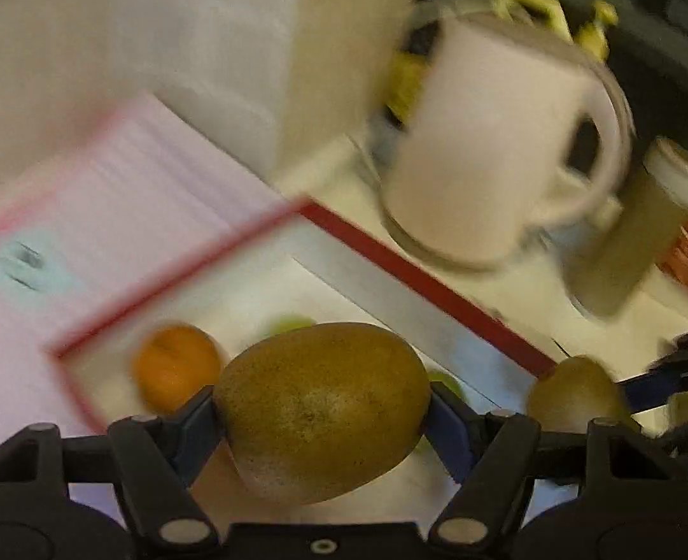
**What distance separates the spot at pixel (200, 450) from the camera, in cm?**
11.7 cm.

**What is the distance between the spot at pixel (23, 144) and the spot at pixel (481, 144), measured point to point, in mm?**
411 mm.

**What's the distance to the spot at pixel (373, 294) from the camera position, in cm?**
36.2 cm.

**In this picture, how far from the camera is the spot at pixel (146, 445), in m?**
0.083 m.

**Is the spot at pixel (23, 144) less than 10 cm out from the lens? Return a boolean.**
False

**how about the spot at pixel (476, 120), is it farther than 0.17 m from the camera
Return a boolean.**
True

